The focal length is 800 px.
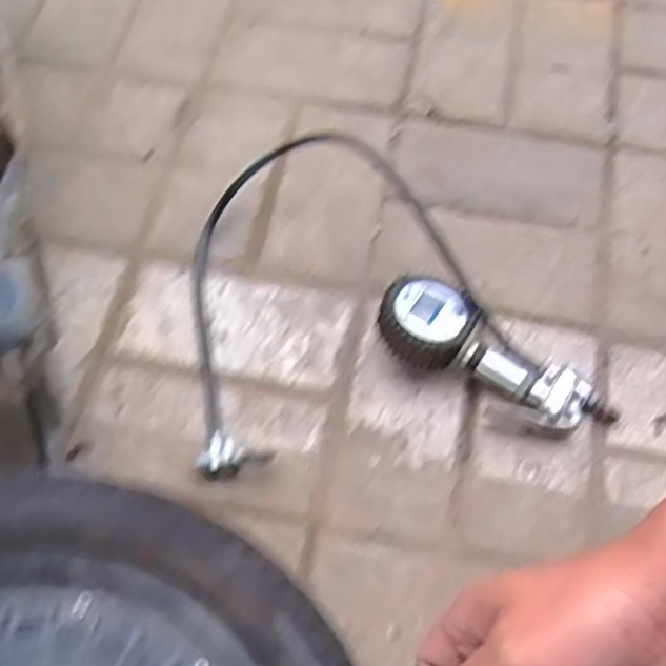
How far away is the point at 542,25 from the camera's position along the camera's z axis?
774 mm

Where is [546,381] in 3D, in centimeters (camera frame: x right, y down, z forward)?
(16.3, 3.7, 60.5)

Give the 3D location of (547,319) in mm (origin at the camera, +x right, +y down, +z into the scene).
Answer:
(179, -11, 661)

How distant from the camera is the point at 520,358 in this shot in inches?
24.33

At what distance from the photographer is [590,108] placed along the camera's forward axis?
747mm

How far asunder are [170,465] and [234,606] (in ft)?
0.646

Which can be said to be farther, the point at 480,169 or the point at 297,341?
the point at 480,169

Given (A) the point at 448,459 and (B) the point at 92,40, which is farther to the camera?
(B) the point at 92,40

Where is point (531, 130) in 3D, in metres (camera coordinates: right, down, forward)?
(0.187, -0.190, 0.738)

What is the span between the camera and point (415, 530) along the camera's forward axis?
575mm

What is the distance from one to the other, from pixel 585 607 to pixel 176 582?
21.1cm

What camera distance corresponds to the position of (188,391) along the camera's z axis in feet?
2.063

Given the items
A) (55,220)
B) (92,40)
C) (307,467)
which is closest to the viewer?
(307,467)

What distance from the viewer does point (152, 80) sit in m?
0.785

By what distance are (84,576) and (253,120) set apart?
1.508 feet

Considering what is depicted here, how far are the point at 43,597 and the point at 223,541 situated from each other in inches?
3.63

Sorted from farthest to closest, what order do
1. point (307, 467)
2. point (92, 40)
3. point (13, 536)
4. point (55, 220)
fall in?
1. point (92, 40)
2. point (55, 220)
3. point (307, 467)
4. point (13, 536)

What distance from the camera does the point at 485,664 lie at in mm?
320

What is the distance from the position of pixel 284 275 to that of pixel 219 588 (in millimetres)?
311

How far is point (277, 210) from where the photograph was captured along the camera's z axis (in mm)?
688

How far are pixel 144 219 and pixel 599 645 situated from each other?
0.529 meters

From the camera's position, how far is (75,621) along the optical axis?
40.6 cm
